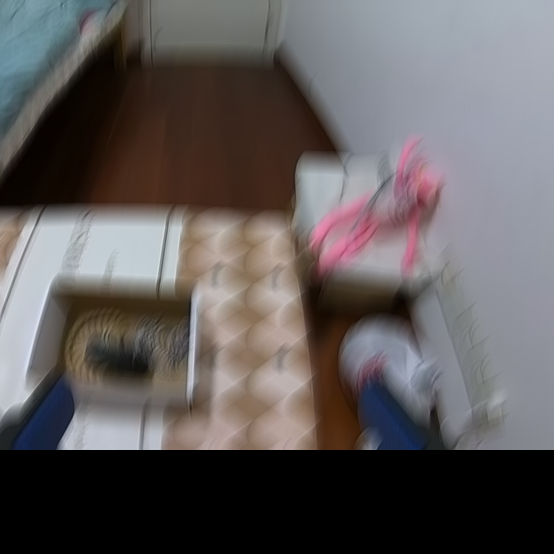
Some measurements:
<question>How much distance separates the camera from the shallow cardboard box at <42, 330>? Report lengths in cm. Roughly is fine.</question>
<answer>30</answer>
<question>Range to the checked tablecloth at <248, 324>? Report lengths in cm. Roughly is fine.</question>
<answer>43</answer>
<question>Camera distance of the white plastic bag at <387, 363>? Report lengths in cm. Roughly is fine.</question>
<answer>73</answer>
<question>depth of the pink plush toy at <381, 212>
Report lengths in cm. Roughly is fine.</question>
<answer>91</answer>
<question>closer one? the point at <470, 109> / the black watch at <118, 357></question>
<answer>black watch at <118, 357></answer>
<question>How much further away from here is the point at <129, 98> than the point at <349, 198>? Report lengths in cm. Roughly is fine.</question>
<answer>63</answer>
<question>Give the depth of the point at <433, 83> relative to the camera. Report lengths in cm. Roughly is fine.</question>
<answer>83</answer>
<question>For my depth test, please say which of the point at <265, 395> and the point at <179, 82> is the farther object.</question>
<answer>point at <179, 82></answer>
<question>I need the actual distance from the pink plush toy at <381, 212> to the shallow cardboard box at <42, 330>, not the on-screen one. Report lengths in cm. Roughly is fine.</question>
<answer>83</answer>
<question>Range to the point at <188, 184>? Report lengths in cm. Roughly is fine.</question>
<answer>127</answer>
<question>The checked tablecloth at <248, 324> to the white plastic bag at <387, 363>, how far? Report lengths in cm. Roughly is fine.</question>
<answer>46</answer>
